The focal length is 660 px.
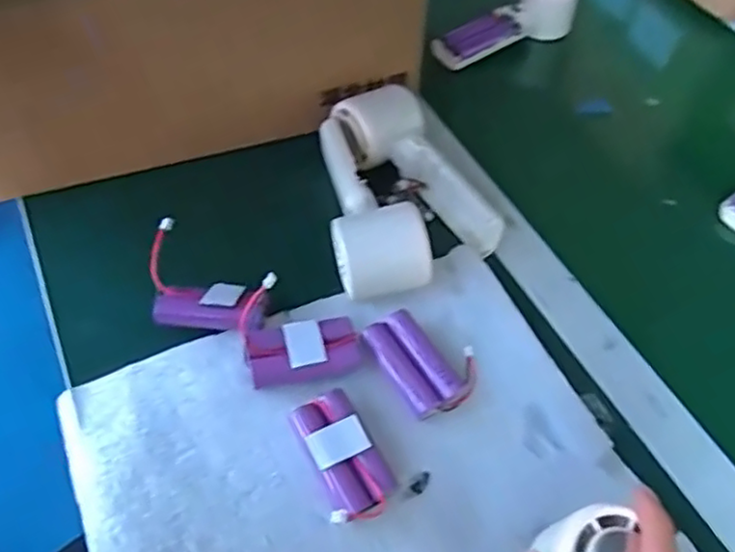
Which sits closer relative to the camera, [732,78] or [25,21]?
[25,21]

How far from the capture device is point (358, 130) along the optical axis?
20.26 inches

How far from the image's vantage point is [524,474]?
1.239ft

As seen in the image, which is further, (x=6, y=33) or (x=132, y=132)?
(x=132, y=132)

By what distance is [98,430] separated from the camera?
0.386 metres

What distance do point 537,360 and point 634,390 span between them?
6.5 centimetres

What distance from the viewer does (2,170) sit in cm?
46.9

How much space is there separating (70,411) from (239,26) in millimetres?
268

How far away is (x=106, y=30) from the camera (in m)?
0.417

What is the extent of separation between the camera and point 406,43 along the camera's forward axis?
52.0 centimetres

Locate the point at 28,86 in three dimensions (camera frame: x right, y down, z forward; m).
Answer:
(-0.212, -0.119, 0.428)

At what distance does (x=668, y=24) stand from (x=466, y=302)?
0.553 meters

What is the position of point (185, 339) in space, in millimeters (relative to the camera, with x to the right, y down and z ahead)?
(-113, 40, 421)

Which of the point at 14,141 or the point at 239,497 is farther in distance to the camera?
the point at 14,141

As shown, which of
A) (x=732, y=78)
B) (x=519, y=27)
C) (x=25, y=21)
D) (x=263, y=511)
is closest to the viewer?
(x=263, y=511)

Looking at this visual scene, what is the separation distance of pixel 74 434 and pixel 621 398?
330mm

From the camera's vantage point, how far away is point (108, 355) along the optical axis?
41.6 centimetres

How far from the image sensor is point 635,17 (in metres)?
0.813

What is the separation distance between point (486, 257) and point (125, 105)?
275 millimetres

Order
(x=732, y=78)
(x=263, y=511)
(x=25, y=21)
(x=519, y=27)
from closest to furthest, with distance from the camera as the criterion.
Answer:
(x=263, y=511) → (x=25, y=21) → (x=519, y=27) → (x=732, y=78)

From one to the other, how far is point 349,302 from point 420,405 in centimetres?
9.0

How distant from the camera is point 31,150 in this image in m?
0.465

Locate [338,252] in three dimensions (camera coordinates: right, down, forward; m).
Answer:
(-0.019, -0.015, 0.440)
